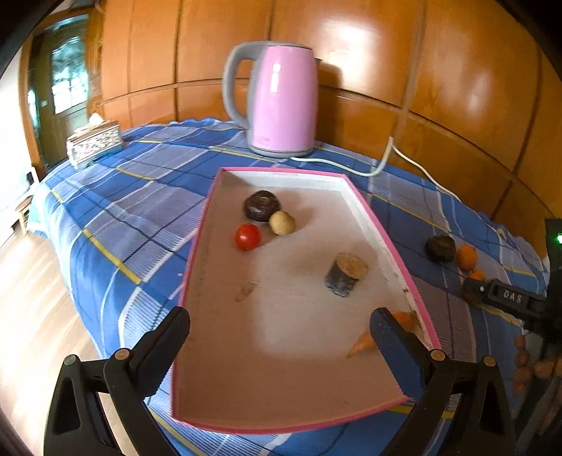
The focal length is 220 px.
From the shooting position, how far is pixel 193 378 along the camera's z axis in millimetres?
121

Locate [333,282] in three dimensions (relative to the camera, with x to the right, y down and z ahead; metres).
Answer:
(0.047, 0.033, 0.181)

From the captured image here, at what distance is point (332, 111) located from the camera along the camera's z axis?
1.560 feet

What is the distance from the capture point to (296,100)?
33.7 centimetres

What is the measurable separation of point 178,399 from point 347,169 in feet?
1.437

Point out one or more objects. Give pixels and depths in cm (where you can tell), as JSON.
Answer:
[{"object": "pink kettle", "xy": [281, 102], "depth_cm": 33.6}, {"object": "cut brown stub", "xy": [346, 274], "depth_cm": 17.0}, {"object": "tissue box", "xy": [94, 142]}, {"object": "pink-rimmed white tray", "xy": [365, 209], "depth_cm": 25.0}, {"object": "red tomato", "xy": [247, 237], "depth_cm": 20.4}, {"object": "dark round fruit", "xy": [262, 205], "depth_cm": 23.6}]

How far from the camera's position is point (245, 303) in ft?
0.563

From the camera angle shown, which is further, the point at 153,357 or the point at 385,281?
the point at 385,281

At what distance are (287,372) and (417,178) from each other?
1.699 ft

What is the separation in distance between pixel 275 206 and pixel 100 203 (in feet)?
0.952

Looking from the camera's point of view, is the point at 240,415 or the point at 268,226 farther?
the point at 268,226

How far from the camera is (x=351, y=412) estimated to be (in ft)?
0.363

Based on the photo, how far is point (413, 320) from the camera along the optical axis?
0.500 ft

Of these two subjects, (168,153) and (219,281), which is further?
(168,153)

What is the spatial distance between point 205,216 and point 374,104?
0.496m

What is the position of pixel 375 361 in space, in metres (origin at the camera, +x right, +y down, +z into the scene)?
(0.076, 0.092, 0.140)

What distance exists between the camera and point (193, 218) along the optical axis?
0.249 m

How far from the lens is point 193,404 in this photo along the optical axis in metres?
0.107
